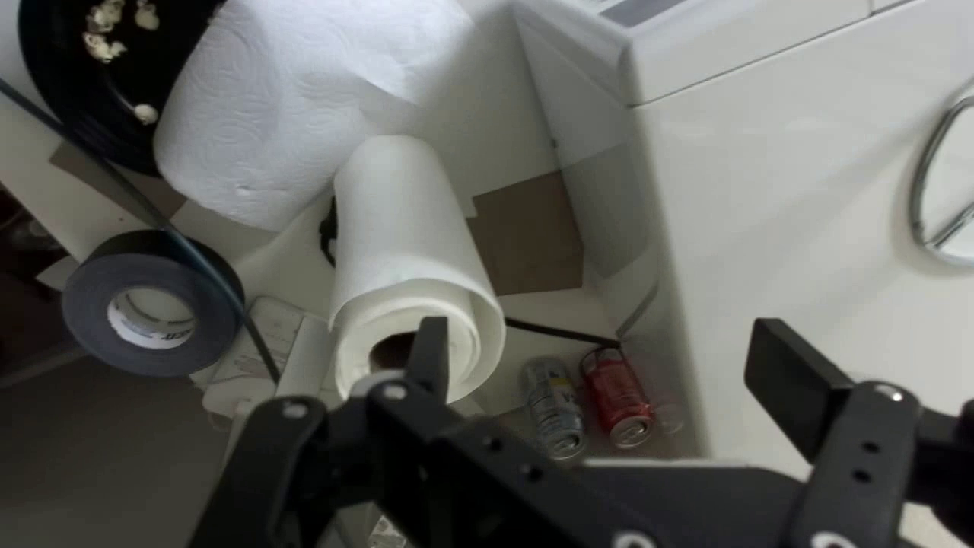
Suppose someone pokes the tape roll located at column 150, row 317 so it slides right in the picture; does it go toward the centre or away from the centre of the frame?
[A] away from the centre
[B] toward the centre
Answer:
B
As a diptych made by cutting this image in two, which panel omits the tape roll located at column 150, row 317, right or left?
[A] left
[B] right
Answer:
B
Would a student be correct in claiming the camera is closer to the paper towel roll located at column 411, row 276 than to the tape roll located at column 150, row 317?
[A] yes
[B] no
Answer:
A
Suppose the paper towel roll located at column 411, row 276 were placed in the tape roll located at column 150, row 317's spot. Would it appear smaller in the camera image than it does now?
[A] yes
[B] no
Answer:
A
